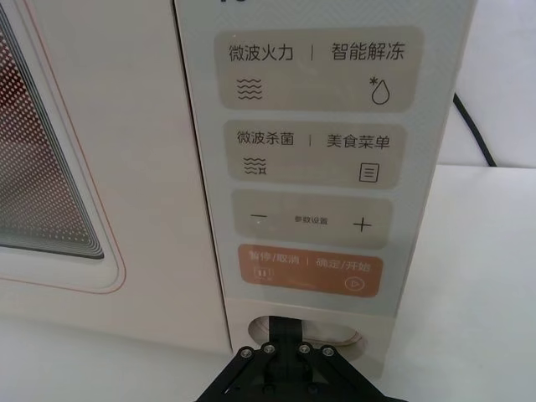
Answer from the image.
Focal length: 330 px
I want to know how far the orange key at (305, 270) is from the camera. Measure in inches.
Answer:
That's 5.5in.
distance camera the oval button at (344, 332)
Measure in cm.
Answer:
Maybe 15.8cm.
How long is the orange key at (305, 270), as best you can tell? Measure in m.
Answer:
Looks like 0.060m.
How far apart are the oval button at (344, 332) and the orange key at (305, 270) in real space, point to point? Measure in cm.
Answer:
My estimate is 4.4cm.
